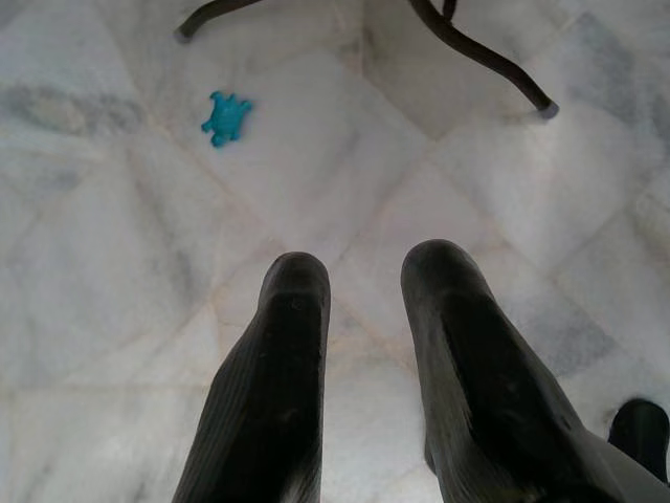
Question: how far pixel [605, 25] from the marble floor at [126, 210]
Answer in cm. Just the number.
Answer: 85.1

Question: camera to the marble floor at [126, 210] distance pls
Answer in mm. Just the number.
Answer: 721

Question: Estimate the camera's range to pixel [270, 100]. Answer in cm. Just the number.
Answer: 72.1

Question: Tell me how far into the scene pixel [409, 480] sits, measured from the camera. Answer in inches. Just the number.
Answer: 24.8

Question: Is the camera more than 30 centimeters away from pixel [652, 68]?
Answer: Yes

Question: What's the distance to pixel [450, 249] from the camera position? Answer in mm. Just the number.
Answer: 96

